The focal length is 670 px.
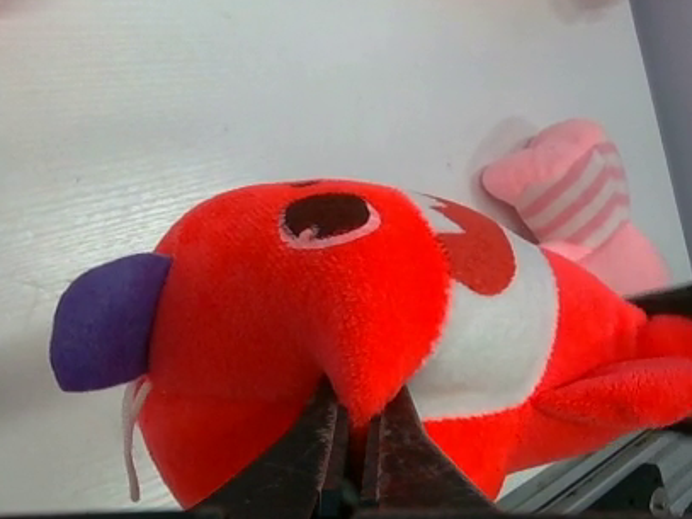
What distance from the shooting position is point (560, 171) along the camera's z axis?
450 mm

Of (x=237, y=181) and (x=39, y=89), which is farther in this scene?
(x=237, y=181)

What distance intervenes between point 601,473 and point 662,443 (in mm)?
87

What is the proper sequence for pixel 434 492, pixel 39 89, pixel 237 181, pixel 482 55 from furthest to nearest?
pixel 482 55, pixel 237 181, pixel 39 89, pixel 434 492

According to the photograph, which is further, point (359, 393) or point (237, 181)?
point (237, 181)

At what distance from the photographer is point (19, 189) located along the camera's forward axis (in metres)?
0.324

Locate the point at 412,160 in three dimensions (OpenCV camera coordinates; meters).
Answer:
(0.046, -0.066, 0.457)

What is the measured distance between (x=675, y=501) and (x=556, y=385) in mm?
507

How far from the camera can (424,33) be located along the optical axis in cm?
48.0

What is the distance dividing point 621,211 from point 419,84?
6.62 inches

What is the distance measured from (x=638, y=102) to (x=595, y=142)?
201 millimetres

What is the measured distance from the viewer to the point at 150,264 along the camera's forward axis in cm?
15.3

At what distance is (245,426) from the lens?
5.53 inches

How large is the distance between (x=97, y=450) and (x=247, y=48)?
0.236 metres

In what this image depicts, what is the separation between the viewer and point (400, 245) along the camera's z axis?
14.2 centimetres

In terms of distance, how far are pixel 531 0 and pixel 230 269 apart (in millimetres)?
491

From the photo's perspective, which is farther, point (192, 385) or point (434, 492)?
point (192, 385)

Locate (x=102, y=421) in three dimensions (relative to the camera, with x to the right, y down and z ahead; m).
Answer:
(-0.118, 0.079, 0.327)

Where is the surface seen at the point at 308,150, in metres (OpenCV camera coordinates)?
(-0.022, -0.065, 0.413)

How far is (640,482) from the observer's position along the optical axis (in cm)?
53.9

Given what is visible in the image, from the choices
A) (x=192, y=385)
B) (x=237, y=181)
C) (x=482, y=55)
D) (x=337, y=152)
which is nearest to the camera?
(x=192, y=385)

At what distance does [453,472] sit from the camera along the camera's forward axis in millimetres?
88

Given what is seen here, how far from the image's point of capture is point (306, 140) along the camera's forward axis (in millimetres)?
414
